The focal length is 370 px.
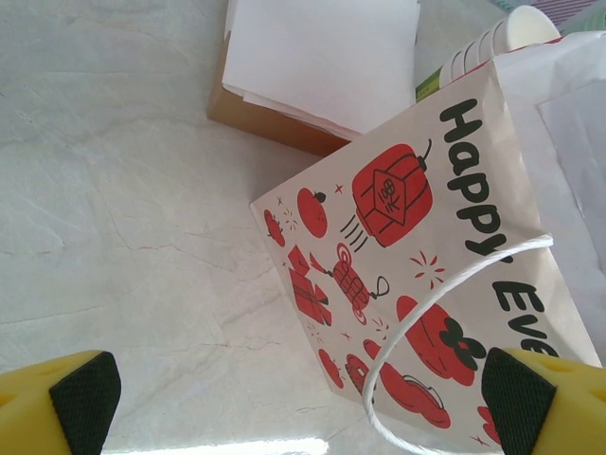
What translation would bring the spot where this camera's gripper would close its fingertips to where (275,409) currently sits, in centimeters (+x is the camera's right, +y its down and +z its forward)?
(-2.2, 13.3, 25.3)

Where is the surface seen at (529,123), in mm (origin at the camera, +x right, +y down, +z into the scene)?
(85, -38, 135)

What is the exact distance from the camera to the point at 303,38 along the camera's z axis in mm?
351

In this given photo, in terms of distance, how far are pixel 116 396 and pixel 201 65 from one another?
0.344 m

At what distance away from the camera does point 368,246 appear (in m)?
0.224

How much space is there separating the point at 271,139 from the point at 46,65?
0.203 meters

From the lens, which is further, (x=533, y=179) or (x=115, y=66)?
(x=115, y=66)

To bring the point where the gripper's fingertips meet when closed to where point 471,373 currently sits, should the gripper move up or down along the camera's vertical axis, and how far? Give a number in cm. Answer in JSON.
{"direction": "down", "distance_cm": 4.0}

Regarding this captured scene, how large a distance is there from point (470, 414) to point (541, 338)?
3.50 inches

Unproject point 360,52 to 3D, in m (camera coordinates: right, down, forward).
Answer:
(0.064, -0.180, 0.378)

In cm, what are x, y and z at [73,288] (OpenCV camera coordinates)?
(-17.7, 4.7, 29.1)

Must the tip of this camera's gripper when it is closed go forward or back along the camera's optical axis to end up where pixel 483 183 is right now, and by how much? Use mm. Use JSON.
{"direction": "forward", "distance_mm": 53}

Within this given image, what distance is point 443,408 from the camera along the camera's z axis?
0.756 feet

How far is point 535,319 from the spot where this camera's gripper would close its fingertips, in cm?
10.8

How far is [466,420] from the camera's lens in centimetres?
21.9

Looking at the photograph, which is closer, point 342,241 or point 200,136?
point 342,241

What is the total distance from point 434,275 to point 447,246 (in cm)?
2.0

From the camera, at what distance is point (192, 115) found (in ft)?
1.166

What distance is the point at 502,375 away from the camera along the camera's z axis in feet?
0.279

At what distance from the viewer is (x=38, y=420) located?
6.6cm

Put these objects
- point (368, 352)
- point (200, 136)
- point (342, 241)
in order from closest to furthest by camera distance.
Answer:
point (342, 241), point (368, 352), point (200, 136)

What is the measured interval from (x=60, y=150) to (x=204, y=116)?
0.128 meters

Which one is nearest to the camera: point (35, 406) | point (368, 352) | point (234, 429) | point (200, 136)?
point (35, 406)

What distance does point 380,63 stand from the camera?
0.387 meters

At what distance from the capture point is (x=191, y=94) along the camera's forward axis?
0.358 meters

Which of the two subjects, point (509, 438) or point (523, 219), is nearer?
point (509, 438)

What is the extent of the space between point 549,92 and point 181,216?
284 mm
